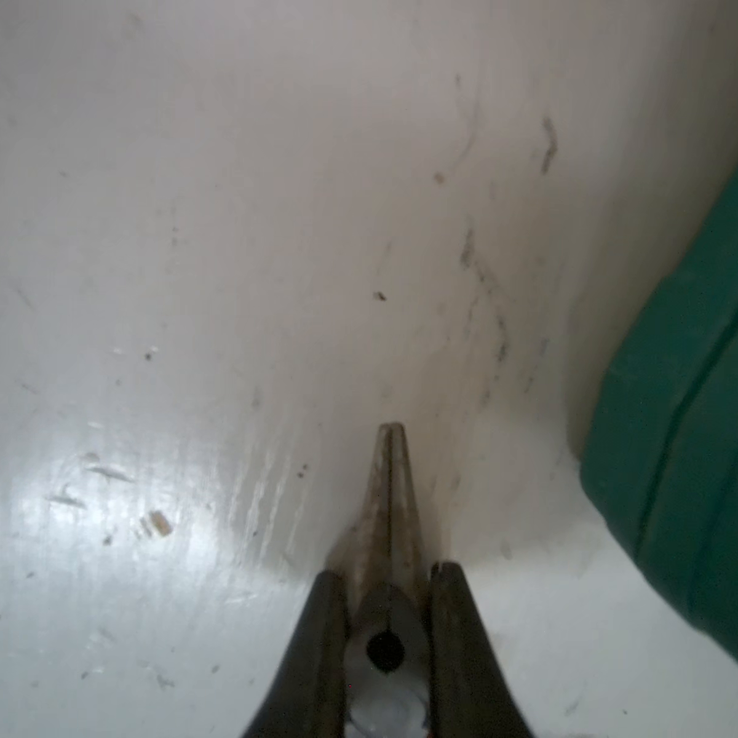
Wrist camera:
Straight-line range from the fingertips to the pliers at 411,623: 2.2 cm.
